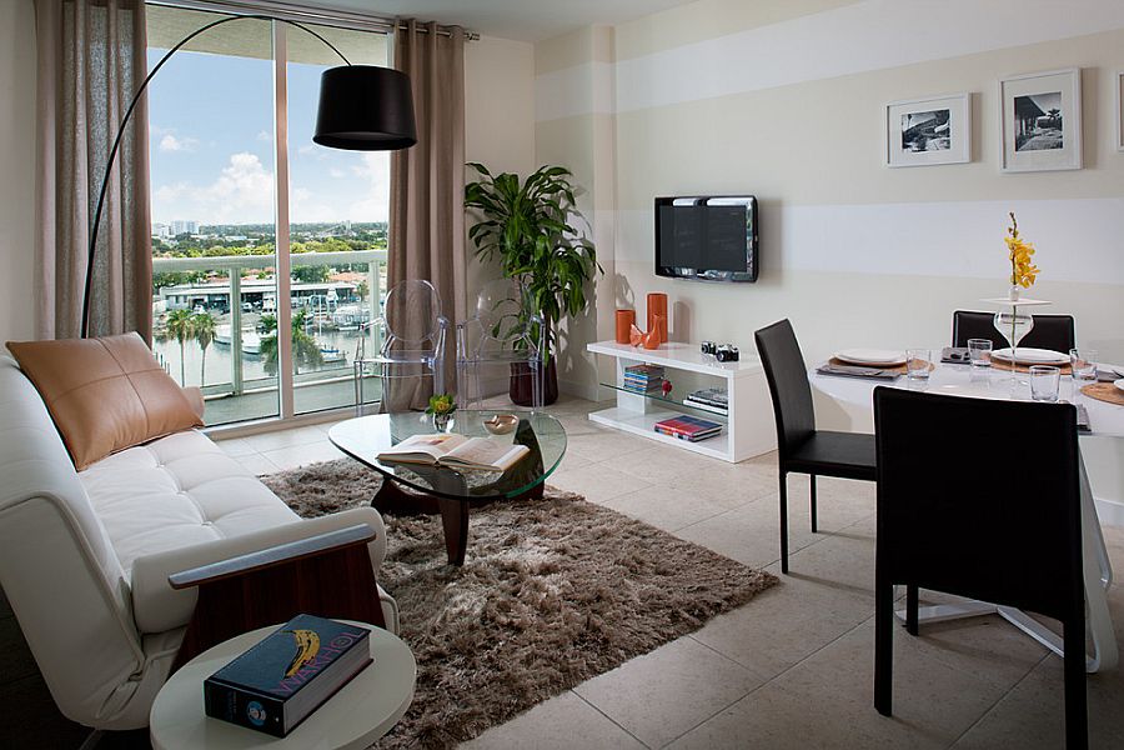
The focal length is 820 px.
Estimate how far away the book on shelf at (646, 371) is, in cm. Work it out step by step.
Endpoints: (624, 368), (664, 371)
Physical size ≈ 24.6 cm
Apparent size = √((664 - 624)² + (371 - 368)²) = 40 px
Depth = focal length · physical size / apparent size = 820 · 24.6 / 40 = 504.3 cm
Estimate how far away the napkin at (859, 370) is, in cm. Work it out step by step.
Endpoints: (816, 368), (899, 376)
Physical size ≈ 27.1 cm
Apparent size = √((899 - 816)² + (376 - 368)²) = 83 px
Depth = focal length · physical size / apparent size = 820 · 27.1 / 83 = 267.7 cm
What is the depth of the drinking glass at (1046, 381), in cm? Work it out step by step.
Endpoints: (1045, 365), (1045, 401)
Physical size ≈ 9.7 cm
Apparent size = 401 - 365 = 36 px
Depth = focal length · physical size / apparent size = 820 · 9.7 / 36 = 220.9 cm
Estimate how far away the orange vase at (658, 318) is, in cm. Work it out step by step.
Endpoints: (660, 292), (660, 344)
Physical size ≈ 31.6 cm
Apparent size = 344 - 292 = 52 px
Depth = focal length · physical size / apparent size = 820 · 31.6 / 52 = 498.3 cm
